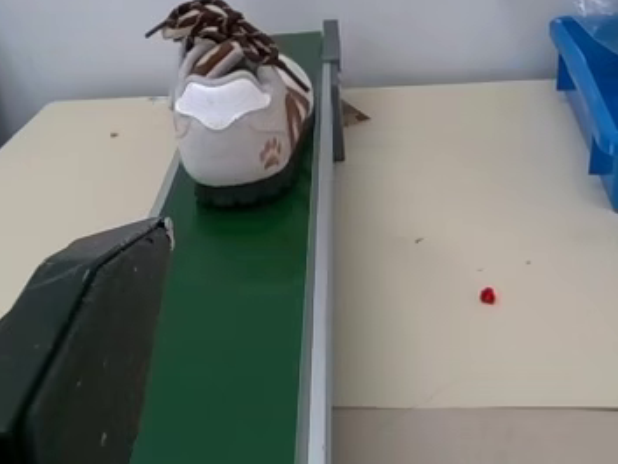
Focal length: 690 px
| far object the shoe at x=233, y=111 vs point x=303, y=428 | shoe at x=233, y=111 |
| lens-to-point x=314, y=60 distance (cm) | 55.2 |
| distance from the shoe at x=233, y=111 to point x=303, y=428 (cm) | 16.8 |
| point x=531, y=419 depth estimate (cm) | 31.5 |
| point x=370, y=246 depth (cm) | 44.7 |
| straight-line distance point x=226, y=100 to point x=258, y=167 (cm) | 3.7 |
| point x=226, y=100 depth (cm) | 34.4 |
| point x=489, y=296 distance to camera (cm) | 38.7 |
